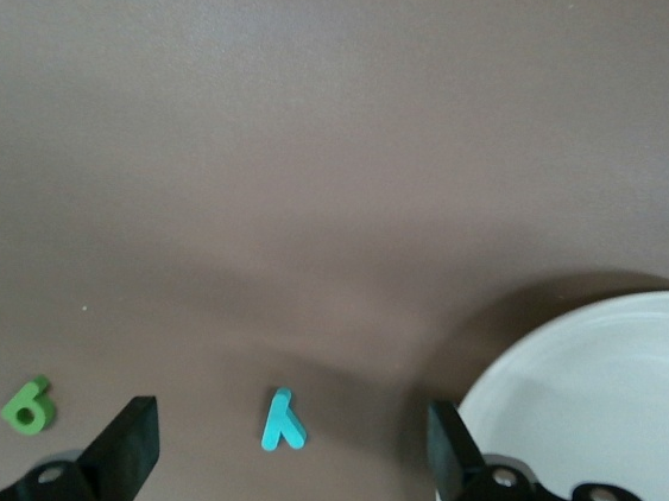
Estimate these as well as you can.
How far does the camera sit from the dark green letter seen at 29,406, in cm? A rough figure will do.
26 cm.
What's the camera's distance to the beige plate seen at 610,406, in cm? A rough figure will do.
23 cm.
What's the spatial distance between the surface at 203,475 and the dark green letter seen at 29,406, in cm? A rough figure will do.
11 cm.
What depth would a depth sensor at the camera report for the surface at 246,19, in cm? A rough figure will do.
21 cm.
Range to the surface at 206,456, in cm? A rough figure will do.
26 cm.
